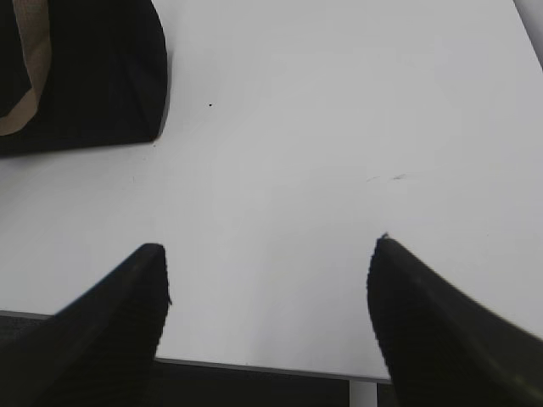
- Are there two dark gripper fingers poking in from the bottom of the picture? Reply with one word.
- Yes
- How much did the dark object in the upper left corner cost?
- The photo doesn't show what it cost, so I can't tell.
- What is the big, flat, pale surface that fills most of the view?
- It looks like a white tabletop.
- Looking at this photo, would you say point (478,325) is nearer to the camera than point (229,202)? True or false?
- true
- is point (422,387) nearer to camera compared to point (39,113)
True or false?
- true
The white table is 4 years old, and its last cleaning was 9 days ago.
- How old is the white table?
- The white table is 4 years old.
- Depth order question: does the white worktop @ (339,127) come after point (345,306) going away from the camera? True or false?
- true
